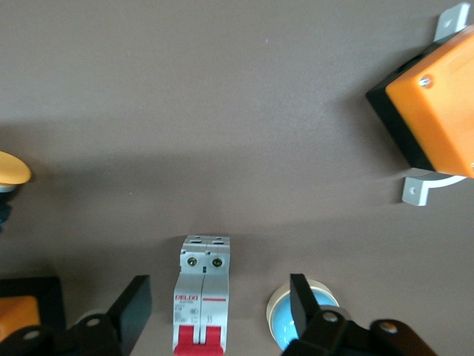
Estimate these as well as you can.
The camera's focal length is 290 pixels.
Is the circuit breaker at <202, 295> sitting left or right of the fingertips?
Left.
